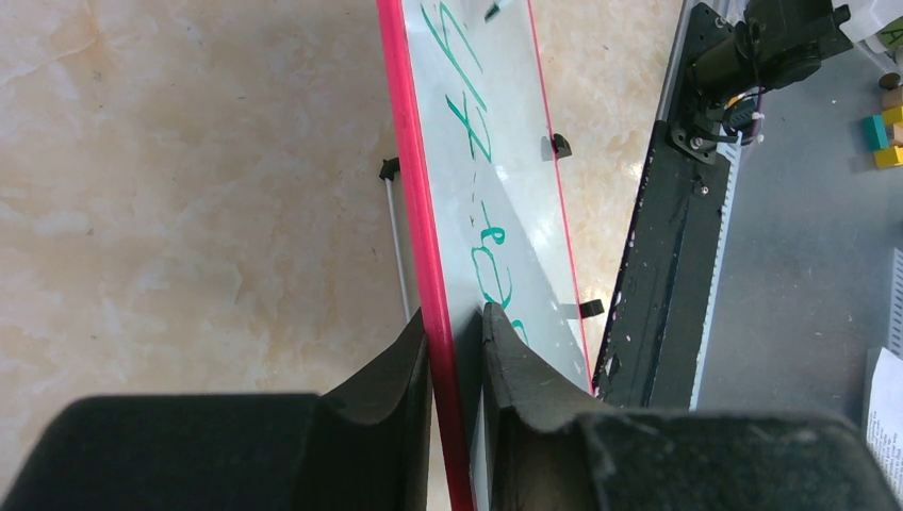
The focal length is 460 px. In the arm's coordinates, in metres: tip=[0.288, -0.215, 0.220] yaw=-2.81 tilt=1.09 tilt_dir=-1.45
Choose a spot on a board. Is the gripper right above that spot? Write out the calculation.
Board: at (487, 218)
Where the gripper would land: (354, 327)
Offset right in the image ≈ 0.017 m
Offset up in the image ≈ 0.037 m
Image right, in the arm's axes = (cos(yaw), sin(yaw)) = (cos(-2.81), sin(-2.81)) = (-0.946, -0.326)
Image up, in the arm's axes = (-sin(yaw), cos(yaw)) = (0.326, -0.946)
Move = offset right * image right + offset up * image up = 0.017 * (-0.946, -0.326) + 0.037 * (0.326, -0.946) = (-0.004, -0.041) m
Target = tip + move = (0.288, -0.215) + (-0.004, -0.041) = (0.284, -0.256) m
Distance to move = sqrt((-0.004)^2 + (-0.041)^2) = 0.041 m
Lined up (within 0.02 m)? 0.041 >= 0.02, so no
